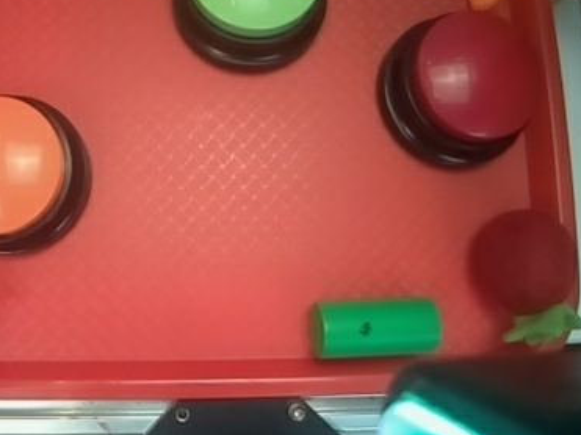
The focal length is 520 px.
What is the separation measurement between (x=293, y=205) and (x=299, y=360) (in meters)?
0.086

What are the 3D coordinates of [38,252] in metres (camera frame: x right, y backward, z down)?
(-0.135, -0.262, 0.018)

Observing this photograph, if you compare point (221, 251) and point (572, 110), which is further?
point (572, 110)

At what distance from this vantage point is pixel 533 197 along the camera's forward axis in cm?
32.4

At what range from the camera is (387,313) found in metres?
0.276

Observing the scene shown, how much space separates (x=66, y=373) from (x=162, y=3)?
0.704 feet

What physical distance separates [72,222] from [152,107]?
79 mm

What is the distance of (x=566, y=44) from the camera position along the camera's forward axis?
0.358 m

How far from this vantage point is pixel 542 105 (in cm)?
32.4

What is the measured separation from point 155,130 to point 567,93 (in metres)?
0.260

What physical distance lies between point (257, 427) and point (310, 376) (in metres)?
0.040

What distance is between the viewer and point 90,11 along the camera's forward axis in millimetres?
287

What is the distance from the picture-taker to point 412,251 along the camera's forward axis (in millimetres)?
307

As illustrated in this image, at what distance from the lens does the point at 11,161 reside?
0.759ft

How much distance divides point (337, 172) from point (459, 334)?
115 millimetres

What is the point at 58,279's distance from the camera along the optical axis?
0.264 meters

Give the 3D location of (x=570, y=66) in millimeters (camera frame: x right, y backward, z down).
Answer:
(179, -356, -96)

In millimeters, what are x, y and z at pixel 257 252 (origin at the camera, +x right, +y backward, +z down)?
(-18, -288, 19)

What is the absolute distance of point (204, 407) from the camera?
264 millimetres

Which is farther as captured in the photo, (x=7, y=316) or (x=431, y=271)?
(x=431, y=271)

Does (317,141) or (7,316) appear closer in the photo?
(7,316)
